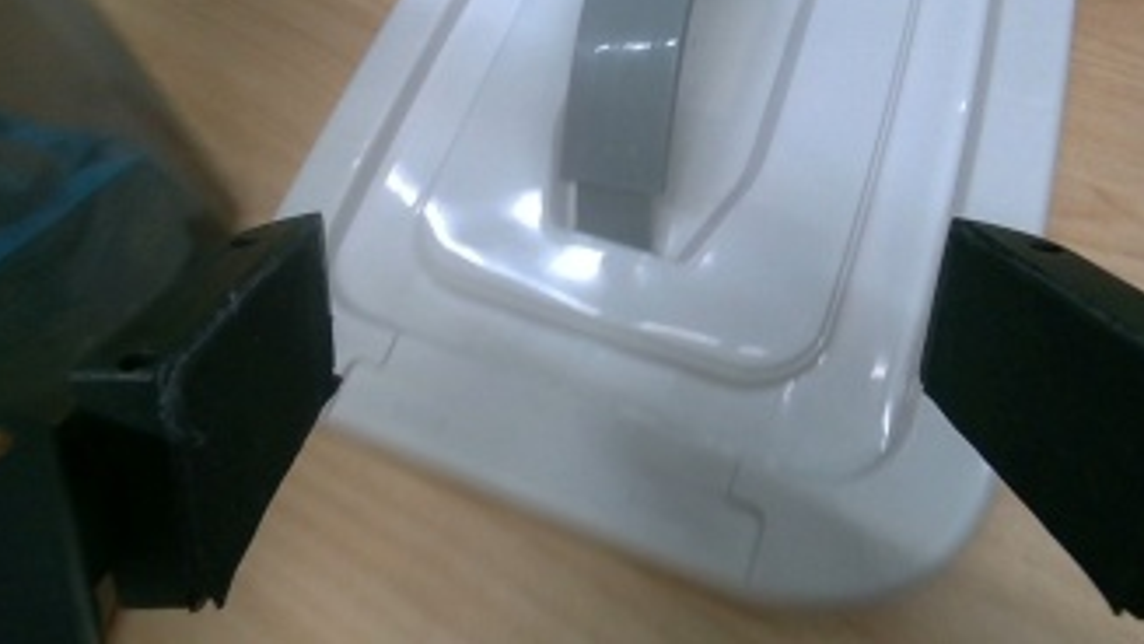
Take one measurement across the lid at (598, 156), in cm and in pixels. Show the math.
Actual size ≈ 17.2 cm
Edge pixels: (332, 117), (1042, 222)
Size in pixels = √((1042 - 332)² + (222 - 117)²) = 718 px
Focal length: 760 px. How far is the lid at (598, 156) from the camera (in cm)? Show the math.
Distance from the camera = focal length × actual size / size in pixels = 760 × 17.2 / 718 = 18.2 cm
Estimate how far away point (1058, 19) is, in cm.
18.6
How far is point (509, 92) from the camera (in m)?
0.201
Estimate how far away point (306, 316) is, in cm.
9.0
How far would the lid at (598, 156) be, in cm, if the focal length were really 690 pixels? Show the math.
Distance from the camera = focal length × actual size / size in pixels = 690 × 17.2 / 718 = 16.5 cm
